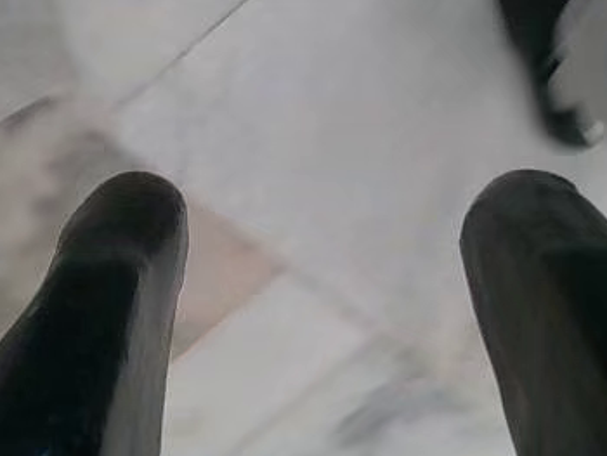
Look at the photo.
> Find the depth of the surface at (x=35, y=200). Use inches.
Around 26.8in
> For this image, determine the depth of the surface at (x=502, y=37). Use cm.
Around 57.5cm
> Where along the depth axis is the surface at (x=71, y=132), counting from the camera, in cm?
Around 65.0cm
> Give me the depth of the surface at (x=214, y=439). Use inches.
Around 29.2in
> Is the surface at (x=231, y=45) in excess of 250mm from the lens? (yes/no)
Yes
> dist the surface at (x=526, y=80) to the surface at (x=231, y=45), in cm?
Around 25.5cm
